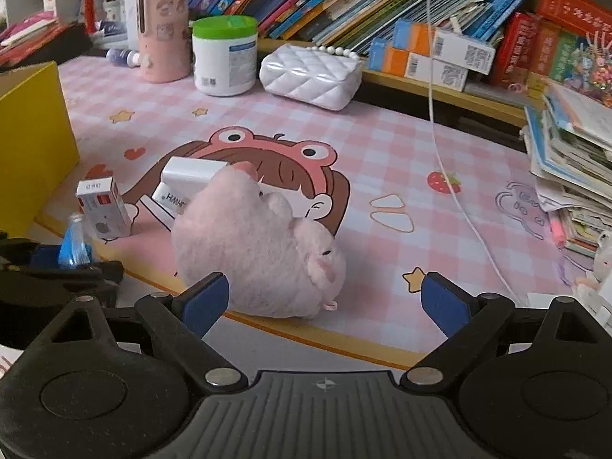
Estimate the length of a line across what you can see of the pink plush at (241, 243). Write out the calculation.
Real size ≈ 9.8 cm
Endpoints: (191, 201), (319, 310)
Size in the image = √((319 − 191)² + (310 − 201)²) = 168 px
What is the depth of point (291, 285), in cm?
18.6
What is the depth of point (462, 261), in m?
0.272
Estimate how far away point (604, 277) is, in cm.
22.7
